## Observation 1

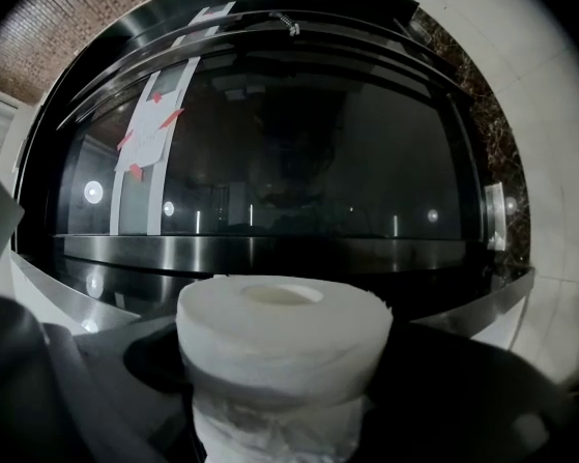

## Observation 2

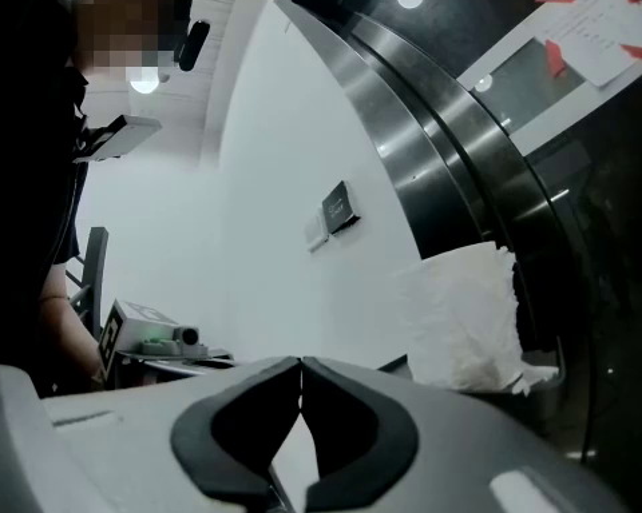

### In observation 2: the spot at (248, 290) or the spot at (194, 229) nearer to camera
The spot at (248, 290), it seems.

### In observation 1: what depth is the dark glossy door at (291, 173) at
I'd estimate 0.36 meters.

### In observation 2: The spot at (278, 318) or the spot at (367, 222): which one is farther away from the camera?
The spot at (278, 318) is the farther one.

